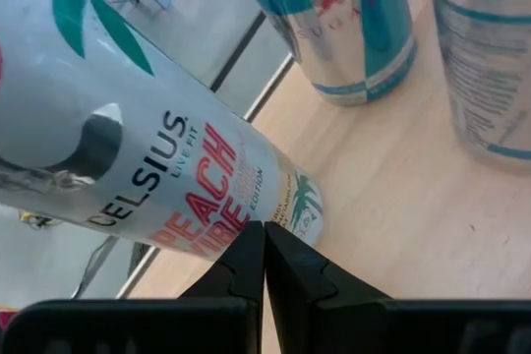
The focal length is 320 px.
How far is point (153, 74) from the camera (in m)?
0.081
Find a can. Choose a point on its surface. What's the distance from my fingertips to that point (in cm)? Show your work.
Where the fingertips would meet: pixel (261, 235), depth ≈ 11.0 cm
Can: pixel (73, 131), depth ≈ 6.8 cm
Ahead = object depth − fingertip depth = 6.8 − 11.0 = -4.2 cm
Right of the fingertips ≈ -4.4 cm
Down from the fingertips ≈ -2.9 cm
Distance = √(ahead² + right² + down²) = √((-4.2)² + (-4.4)² + (-2.9)²) = 6.7 cm
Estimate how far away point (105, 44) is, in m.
0.071
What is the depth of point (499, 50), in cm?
7.4
